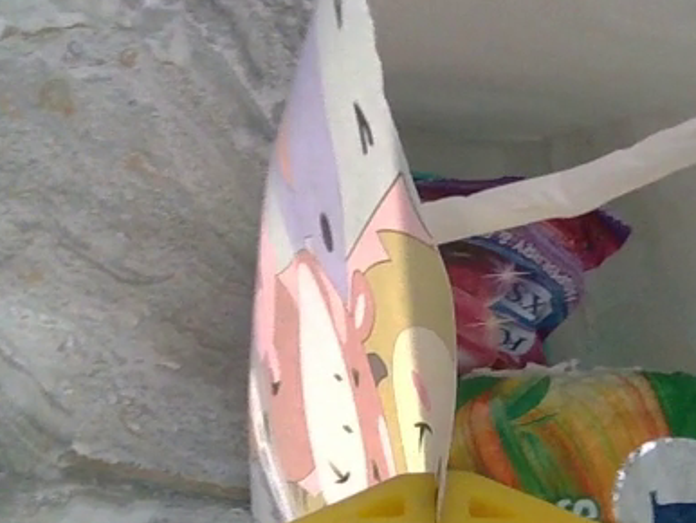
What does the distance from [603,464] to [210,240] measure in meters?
0.205

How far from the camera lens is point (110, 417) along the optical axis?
312 mm

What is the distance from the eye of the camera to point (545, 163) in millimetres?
312

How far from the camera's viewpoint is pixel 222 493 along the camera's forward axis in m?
0.324

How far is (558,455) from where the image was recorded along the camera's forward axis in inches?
7.04

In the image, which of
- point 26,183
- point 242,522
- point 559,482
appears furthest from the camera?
point 242,522

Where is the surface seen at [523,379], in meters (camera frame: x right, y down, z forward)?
(0.049, 0.033, 0.195)

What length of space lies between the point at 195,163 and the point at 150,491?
0.472 ft

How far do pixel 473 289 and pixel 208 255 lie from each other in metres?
0.147

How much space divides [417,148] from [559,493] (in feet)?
0.570

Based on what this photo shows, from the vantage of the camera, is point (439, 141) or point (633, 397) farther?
point (439, 141)

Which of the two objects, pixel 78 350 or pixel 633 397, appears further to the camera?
pixel 78 350

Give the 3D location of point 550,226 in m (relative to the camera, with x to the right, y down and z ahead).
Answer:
(0.066, -0.011, 0.225)

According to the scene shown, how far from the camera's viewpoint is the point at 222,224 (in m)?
0.326

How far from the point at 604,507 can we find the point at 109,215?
0.232 m

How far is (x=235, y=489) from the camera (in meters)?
0.326

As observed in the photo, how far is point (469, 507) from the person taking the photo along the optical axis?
0.079 m

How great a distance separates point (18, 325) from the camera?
0.993 feet

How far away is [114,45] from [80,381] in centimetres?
14.4

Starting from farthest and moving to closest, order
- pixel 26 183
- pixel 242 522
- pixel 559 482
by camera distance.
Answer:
pixel 242 522, pixel 26 183, pixel 559 482

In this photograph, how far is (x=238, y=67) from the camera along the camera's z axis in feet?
1.080

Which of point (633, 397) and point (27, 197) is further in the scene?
point (27, 197)

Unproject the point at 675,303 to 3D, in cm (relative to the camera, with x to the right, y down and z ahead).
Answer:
(12.1, 1.6, 25.2)
